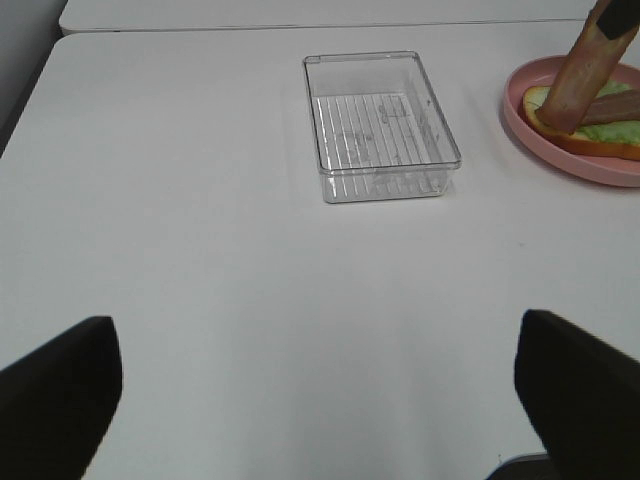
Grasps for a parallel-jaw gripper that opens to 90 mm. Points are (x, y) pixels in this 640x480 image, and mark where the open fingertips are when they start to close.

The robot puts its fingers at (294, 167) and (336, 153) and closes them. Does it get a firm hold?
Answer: Yes

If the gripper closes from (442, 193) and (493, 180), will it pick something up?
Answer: No

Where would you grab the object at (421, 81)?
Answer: [[406, 131], [454, 123]]

